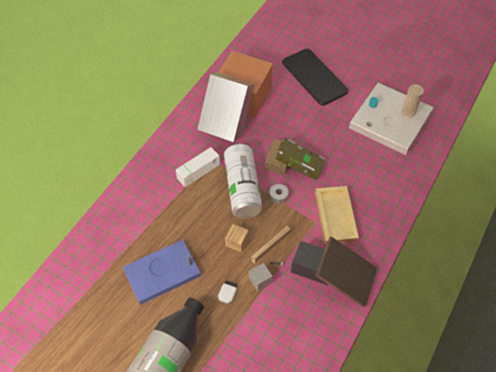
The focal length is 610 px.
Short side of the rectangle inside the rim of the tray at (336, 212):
0.043 m
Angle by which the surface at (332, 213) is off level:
0°
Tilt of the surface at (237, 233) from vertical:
90°
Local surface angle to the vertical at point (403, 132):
90°
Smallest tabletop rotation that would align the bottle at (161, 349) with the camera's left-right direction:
62°
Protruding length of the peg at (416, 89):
0.065 m
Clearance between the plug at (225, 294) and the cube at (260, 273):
0.023 m
